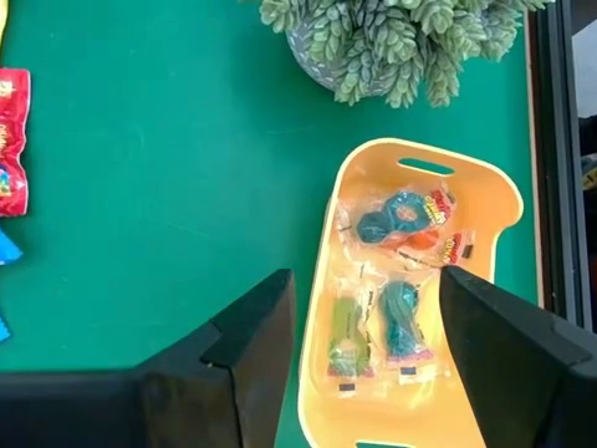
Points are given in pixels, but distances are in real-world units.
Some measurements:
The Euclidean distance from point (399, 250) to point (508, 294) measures 16 cm.
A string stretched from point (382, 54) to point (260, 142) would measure 10 cm.
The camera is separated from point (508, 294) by 8 cm.
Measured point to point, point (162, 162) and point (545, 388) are 22 cm apart.
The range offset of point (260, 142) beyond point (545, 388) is 19 cm.
